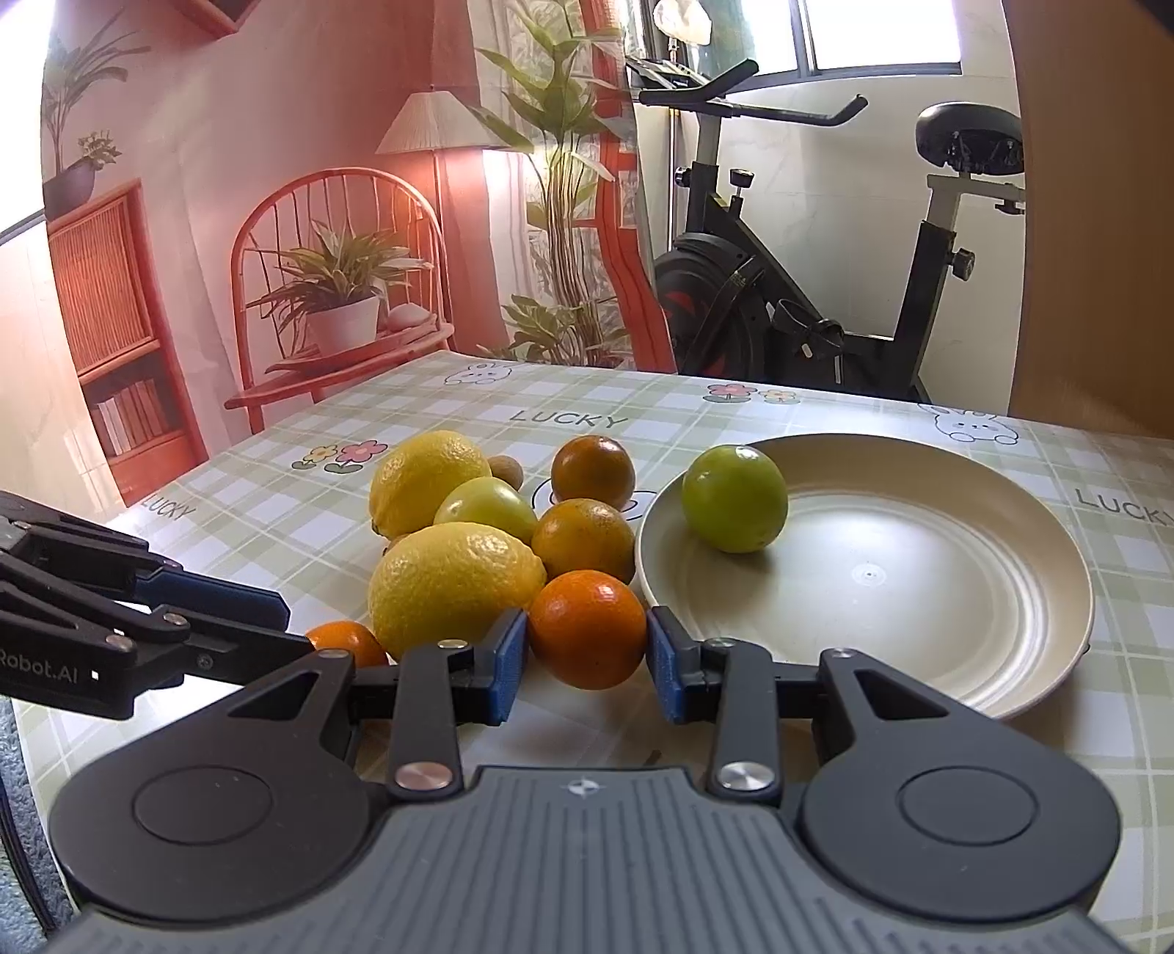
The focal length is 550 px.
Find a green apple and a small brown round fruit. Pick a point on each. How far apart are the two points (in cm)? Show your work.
Green apple: pixel (735, 492), depth ≈ 21.7 cm
Small brown round fruit: pixel (593, 465), depth ≈ 25.9 cm
Gap in the image plane ≈ 5.8 cm
Depth gap = 25.9 - 21.7 = 4.2 cm
Total distance = sqrt(gap in the image plane^2 + depth gap^2) = sqrt(5.8^2 + 4.2^2) = 7.2 cm
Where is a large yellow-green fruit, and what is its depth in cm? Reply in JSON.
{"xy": [446, 581], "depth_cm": 17.0}
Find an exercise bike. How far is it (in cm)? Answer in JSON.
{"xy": [743, 319], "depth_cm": 112.0}
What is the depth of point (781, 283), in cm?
102.4
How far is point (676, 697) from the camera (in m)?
0.099
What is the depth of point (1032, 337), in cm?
40.9
